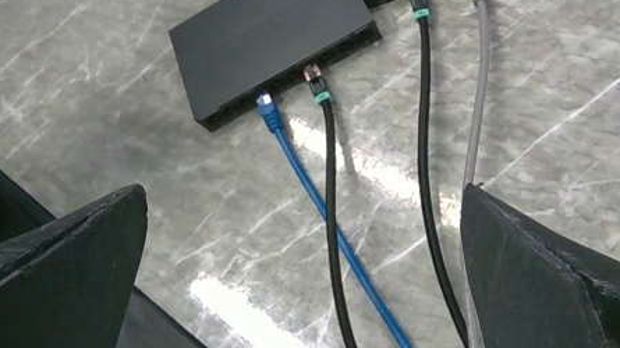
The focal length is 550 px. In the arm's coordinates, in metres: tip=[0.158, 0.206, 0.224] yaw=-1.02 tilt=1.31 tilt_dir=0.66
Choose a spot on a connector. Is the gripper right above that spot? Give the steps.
Connector: pixel (268, 107)
Going straight down, the gripper lands at: (442, 296)
Error right in the image: about -0.119 m
Error up in the image: about 0.142 m
Image right, in the arm's axes = (cos(yaw), sin(yaw)) = (cos(-1.02), sin(-1.02)) = (0.523, -0.852)
Image up, in the arm's axes = (-sin(yaw), cos(yaw)) = (0.852, 0.523)
Move = error right * image right + error up * image up = -0.119 * (0.523, -0.852) + 0.142 * (0.852, 0.523) = (0.059, 0.176) m
New position = tip + move = (0.158, 0.206) + (0.059, 0.176) = (0.217, 0.382) m
Length of the move = sqrt(0.059^2 + 0.176^2) = 0.186 m
Lined up (within 0.02 m)? 0.186 >= 0.02, so no
